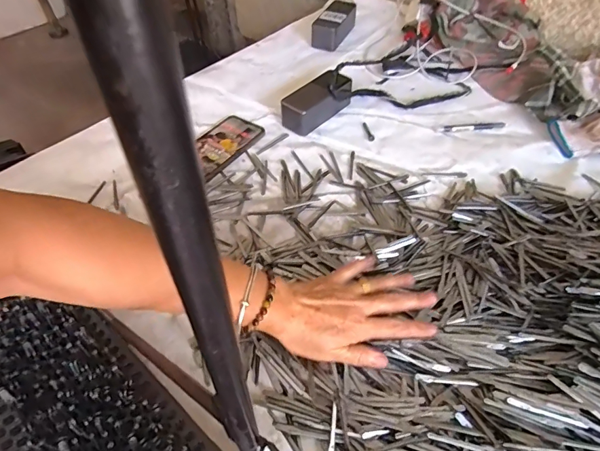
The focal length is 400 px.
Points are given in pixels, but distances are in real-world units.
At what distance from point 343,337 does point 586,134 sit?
1.759ft

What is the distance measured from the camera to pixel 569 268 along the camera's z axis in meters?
0.442

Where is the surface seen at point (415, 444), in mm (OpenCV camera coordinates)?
(102, 193, 356)

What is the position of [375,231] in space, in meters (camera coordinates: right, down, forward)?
(0.099, 0.008, 0.527)

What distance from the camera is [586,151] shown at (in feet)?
2.028

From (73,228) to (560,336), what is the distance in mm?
457

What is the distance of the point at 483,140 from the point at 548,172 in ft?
0.351

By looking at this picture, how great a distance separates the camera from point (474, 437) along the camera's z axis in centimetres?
35.4

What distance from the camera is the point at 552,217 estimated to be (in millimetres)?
528

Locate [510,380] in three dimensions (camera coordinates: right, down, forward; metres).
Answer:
(0.205, 0.151, 0.393)

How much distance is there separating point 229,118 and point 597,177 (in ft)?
1.878

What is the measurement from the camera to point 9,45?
2001 millimetres

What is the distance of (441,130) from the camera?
2.187ft

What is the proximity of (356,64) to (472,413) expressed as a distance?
0.622 metres

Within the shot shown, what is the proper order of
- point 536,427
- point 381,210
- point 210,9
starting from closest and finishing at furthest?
point 536,427, point 381,210, point 210,9

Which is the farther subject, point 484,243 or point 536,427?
point 484,243

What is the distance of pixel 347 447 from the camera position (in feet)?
1.178

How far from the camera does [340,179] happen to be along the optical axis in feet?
1.939

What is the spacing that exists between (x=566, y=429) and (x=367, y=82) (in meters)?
0.600

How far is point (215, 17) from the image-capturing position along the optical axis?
1.443 metres

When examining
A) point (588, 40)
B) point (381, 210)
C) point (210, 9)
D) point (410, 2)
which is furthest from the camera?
point (210, 9)

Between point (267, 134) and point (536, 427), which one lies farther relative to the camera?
point (267, 134)
